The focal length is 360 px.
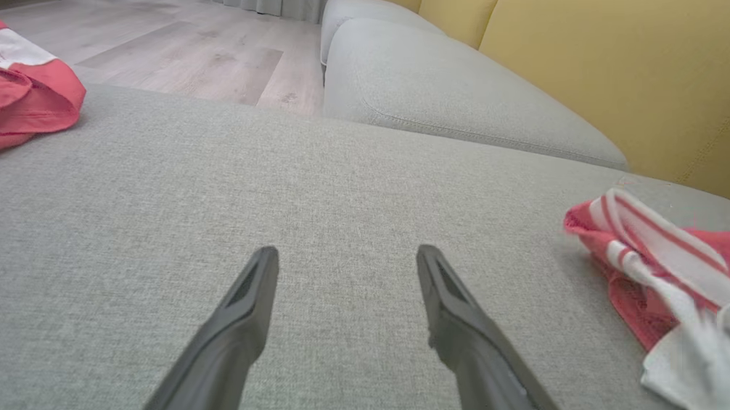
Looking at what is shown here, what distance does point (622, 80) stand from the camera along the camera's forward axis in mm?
822

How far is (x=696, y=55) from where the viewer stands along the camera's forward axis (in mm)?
672

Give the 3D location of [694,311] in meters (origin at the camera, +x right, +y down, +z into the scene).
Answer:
(0.165, 0.053, 0.176)

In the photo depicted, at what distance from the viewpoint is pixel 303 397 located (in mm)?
135

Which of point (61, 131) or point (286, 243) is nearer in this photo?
point (286, 243)

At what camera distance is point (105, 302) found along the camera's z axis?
146 millimetres

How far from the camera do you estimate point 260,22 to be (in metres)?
2.89

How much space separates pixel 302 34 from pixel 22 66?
2909mm

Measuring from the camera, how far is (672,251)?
0.644ft

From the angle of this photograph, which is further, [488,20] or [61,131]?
[488,20]

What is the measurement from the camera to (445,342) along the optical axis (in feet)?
0.27

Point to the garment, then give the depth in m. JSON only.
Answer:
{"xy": [672, 271], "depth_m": 0.192}

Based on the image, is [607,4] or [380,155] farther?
[607,4]

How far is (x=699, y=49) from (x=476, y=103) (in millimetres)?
423

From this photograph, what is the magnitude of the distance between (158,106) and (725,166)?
0.90m

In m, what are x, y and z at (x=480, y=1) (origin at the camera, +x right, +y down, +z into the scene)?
(0.509, -0.905, 1.643)

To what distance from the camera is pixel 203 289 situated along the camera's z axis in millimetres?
163

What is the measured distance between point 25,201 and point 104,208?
0.140 feet
